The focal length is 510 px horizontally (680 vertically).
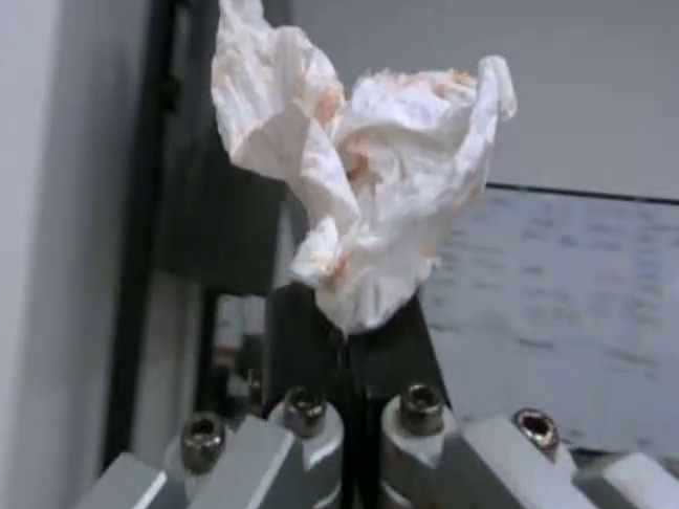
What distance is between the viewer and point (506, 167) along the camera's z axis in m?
2.882

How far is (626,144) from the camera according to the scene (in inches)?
113.35

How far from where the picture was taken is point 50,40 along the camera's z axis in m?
0.673

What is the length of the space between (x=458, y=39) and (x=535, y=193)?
77.8 cm

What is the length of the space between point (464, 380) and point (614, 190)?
112.1 centimetres

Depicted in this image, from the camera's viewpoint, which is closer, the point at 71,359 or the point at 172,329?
the point at 71,359

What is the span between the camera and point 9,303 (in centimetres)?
64.5

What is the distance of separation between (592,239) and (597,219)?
0.272 ft

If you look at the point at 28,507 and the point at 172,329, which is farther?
the point at 172,329

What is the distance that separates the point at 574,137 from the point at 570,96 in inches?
6.73

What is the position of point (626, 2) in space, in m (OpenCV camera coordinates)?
(1.548, -1.024, 2.948)

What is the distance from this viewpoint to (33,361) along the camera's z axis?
69.1 cm

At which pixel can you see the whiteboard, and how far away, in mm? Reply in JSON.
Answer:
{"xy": [611, 318], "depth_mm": 2728}

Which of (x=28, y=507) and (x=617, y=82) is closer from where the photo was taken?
(x=28, y=507)

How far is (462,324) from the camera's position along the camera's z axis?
2705mm

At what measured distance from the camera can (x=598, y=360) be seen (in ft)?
8.871

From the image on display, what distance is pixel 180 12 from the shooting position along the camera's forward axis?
0.856 m

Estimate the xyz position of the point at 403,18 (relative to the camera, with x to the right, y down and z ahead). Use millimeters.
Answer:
(363, -1007, 2983)
